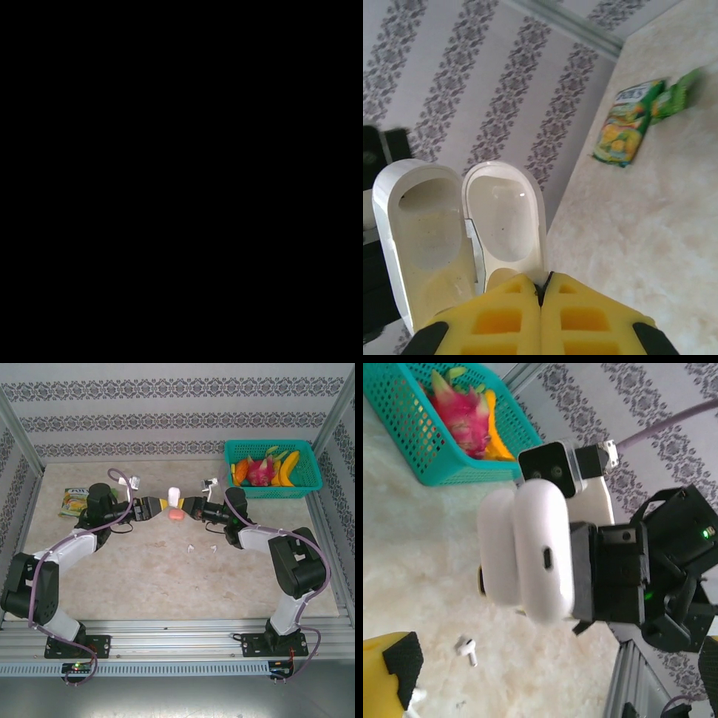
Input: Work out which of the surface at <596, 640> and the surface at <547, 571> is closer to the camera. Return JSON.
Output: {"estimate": "surface at <547, 571>"}
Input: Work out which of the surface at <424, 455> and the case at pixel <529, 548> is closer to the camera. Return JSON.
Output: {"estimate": "case at pixel <529, 548>"}
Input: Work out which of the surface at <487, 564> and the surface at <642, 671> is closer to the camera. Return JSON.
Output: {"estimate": "surface at <487, 564>"}
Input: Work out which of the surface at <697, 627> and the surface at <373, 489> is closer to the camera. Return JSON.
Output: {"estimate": "surface at <697, 627>"}
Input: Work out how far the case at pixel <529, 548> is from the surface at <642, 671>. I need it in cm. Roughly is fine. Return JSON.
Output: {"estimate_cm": 75}
